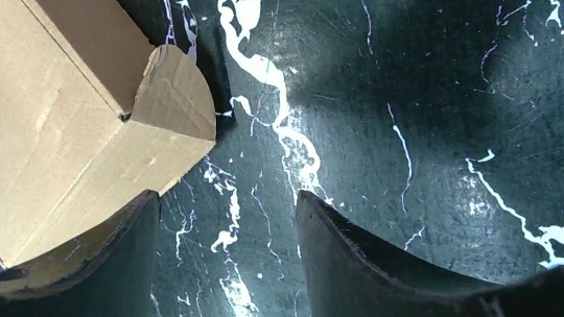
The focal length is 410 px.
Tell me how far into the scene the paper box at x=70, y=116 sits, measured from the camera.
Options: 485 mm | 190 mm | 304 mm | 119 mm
190 mm
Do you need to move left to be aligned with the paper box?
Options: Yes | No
Yes
